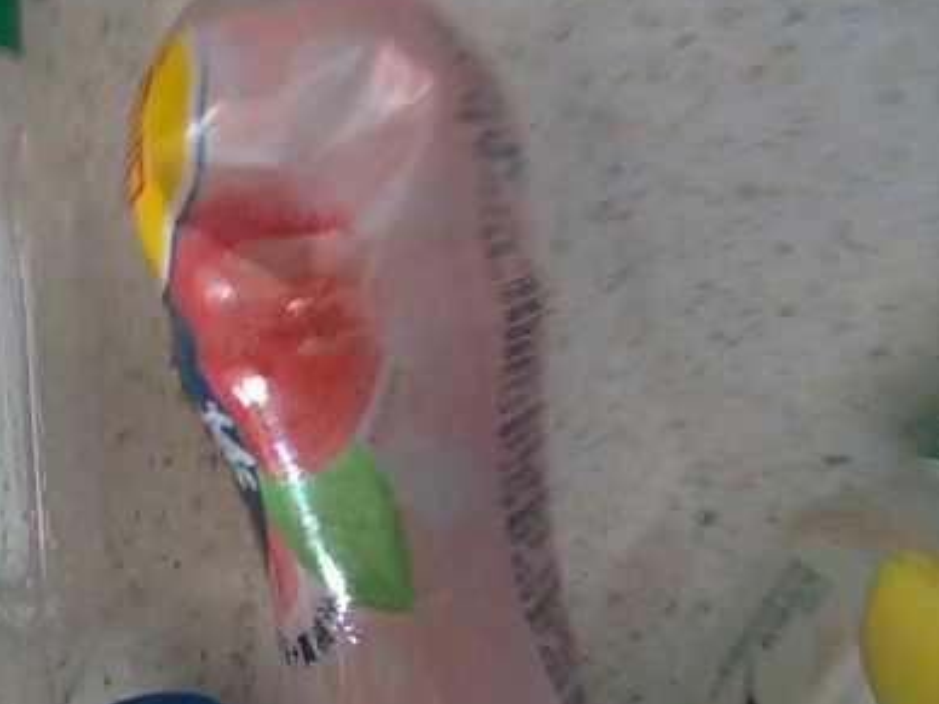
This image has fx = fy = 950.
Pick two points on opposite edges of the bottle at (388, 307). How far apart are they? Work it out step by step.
True size ≈ 5.8 cm
Edges: (176, 343), (539, 282)
Size in pixels = √((539 - 176)² + (343 - 282)²) = 368 px
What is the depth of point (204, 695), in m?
0.183
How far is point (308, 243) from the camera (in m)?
0.135
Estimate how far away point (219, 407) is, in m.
0.141
